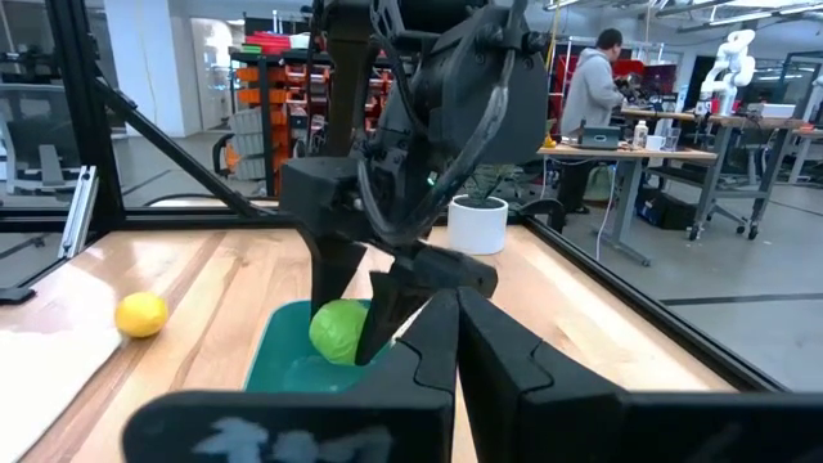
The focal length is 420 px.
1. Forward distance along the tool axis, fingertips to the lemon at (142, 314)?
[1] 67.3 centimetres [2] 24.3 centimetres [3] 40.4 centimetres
[2] 24.3 centimetres
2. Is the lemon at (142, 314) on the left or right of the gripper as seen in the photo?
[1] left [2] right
[1] left
